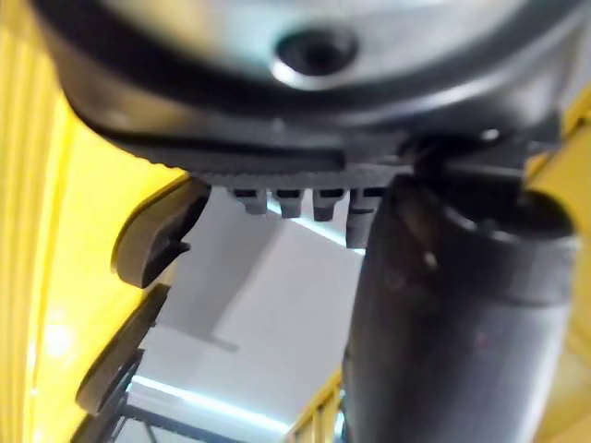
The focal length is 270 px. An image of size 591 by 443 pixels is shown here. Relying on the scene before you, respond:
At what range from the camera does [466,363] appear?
0.045 meters

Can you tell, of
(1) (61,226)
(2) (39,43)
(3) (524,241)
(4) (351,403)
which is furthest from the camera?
(1) (61,226)

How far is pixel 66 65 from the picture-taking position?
0.044 m

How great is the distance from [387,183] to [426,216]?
0.085 feet

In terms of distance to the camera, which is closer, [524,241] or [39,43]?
[524,241]

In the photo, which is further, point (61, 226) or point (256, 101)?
point (61, 226)

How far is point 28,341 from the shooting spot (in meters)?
0.291

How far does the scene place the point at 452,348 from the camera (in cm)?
4.6

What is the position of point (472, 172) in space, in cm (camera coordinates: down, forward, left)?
(-1.1, 4.9, -2.8)

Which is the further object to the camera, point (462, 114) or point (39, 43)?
point (39, 43)

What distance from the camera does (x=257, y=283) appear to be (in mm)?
895

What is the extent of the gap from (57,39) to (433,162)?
6.4 cm

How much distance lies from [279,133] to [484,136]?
0.037 metres

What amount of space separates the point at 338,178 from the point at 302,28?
3.6 cm

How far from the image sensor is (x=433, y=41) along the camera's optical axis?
4.0 centimetres

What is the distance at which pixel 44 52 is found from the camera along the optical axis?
0.152 meters

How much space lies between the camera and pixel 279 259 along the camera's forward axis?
863 millimetres

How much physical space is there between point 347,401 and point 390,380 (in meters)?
0.025

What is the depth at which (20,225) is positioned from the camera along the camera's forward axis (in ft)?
0.693

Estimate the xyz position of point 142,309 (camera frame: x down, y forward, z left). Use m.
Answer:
(0.161, 0.613, 0.365)

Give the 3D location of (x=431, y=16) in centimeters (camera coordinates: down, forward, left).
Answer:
(-3.0, 3.8, -1.7)

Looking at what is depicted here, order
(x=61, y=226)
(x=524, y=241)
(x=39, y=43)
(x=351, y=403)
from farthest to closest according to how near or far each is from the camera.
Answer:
1. (x=61, y=226)
2. (x=39, y=43)
3. (x=351, y=403)
4. (x=524, y=241)
